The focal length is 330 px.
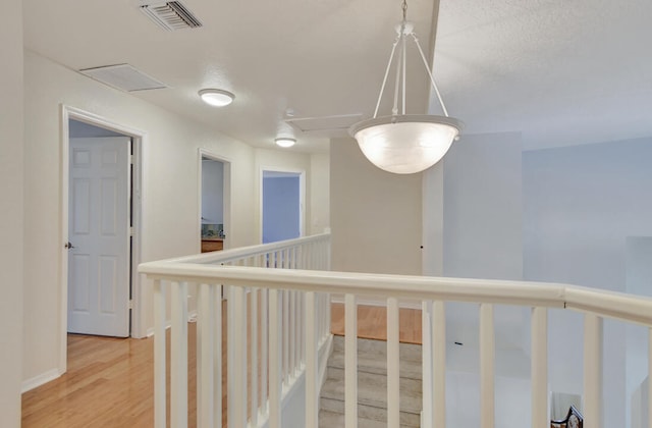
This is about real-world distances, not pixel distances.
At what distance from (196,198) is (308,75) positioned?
2146 mm

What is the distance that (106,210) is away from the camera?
3195 mm

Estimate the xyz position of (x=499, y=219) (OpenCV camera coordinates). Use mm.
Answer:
(1901, 61, 3611)

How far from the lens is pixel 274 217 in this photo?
8.30 m

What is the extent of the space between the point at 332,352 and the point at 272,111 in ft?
8.35

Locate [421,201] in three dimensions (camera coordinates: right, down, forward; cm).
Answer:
(123, -16, 425)

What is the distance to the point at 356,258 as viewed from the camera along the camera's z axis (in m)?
4.48

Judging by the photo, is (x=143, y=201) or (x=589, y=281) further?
(x=589, y=281)

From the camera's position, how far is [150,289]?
11.0ft

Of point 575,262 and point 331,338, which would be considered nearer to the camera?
point 331,338

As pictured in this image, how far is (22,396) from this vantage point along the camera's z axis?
7.06 feet

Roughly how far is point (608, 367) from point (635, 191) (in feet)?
6.56

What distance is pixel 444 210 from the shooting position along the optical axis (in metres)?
3.76

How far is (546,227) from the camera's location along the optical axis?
13.2ft

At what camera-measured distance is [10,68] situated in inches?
58.5

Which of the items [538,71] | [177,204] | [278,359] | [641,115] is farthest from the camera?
[177,204]

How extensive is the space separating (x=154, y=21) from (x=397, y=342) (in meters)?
2.08

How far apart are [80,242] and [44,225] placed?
981mm

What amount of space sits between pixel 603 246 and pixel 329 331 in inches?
129

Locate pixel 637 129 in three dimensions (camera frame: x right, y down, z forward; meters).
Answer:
(3.05, -0.82, 3.23)

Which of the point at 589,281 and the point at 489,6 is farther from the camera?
the point at 589,281

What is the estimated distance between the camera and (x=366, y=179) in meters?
4.45

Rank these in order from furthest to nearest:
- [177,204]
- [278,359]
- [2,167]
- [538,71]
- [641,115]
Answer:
[177,204] → [641,115] → [538,71] → [2,167] → [278,359]
